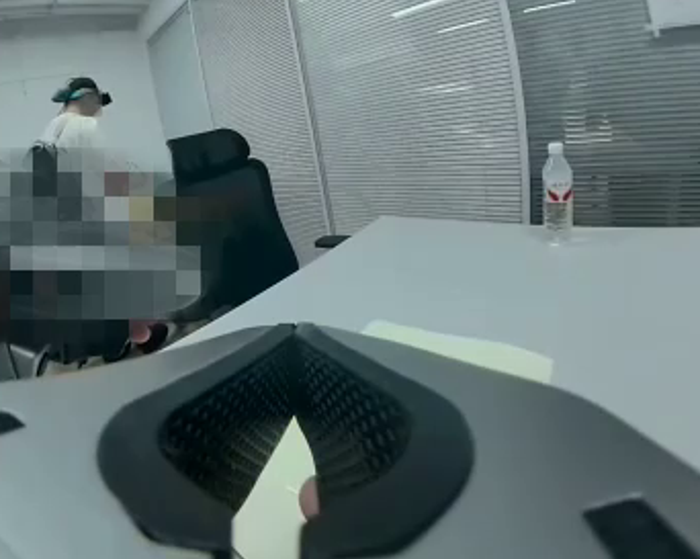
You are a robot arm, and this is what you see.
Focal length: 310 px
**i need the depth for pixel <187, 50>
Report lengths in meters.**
~1.756 meters

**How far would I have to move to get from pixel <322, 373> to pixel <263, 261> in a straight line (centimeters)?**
~108.9 centimeters

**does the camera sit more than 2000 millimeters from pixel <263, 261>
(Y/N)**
N

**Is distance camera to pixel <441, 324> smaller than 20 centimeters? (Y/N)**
N

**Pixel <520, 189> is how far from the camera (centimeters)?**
~113.7 centimeters

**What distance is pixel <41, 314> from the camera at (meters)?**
~0.117 meters

